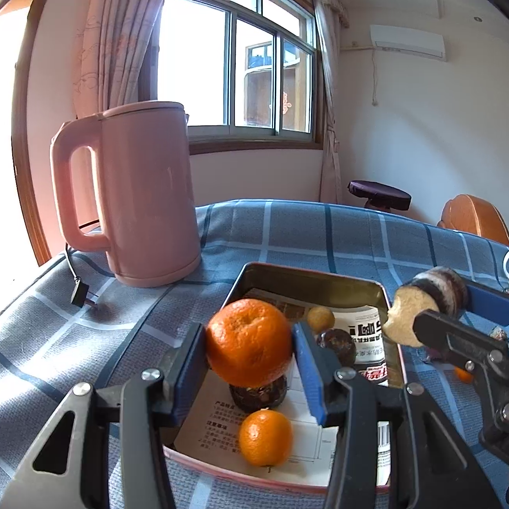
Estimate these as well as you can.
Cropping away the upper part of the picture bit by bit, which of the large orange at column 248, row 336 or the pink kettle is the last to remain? the large orange
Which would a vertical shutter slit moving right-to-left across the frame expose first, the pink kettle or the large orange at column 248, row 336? the large orange
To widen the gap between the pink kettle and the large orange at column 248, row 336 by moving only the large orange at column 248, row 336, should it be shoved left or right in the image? right
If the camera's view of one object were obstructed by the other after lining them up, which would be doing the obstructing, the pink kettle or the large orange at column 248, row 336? the large orange
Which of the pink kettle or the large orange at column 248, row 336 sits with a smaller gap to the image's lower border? the large orange
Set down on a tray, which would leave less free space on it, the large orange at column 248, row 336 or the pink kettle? the pink kettle
